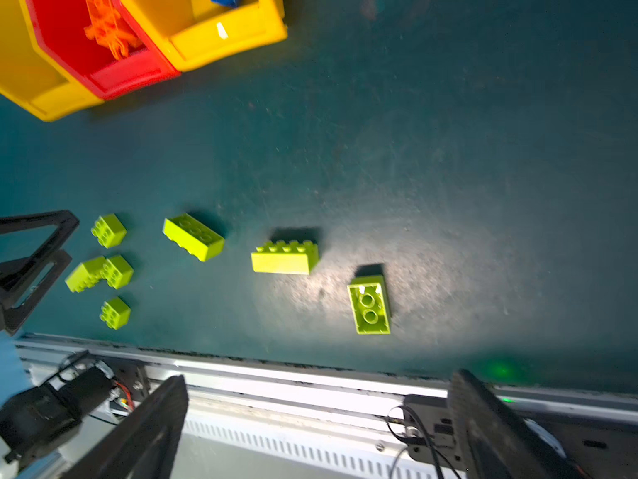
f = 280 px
To drag a cursor across this photo from the small lime brick @ column 110, row 230 to the lime oblong brick @ column 368, row 287, which way would you move the mouse, right or left? right
In a left-right flipped copy of this picture, which side would the lime oblong brick @ column 368, row 287 be on relative to the small lime brick @ column 110, row 230, left or right? left
